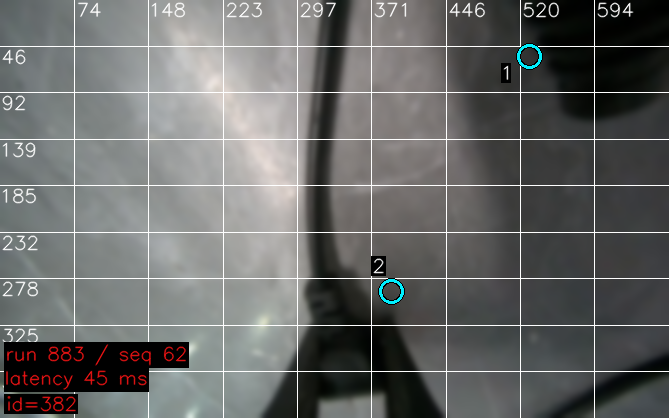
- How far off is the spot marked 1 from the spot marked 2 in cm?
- Estimated: 6.9 centimeters.
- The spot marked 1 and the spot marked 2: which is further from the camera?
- The spot marked 2 is deeper.
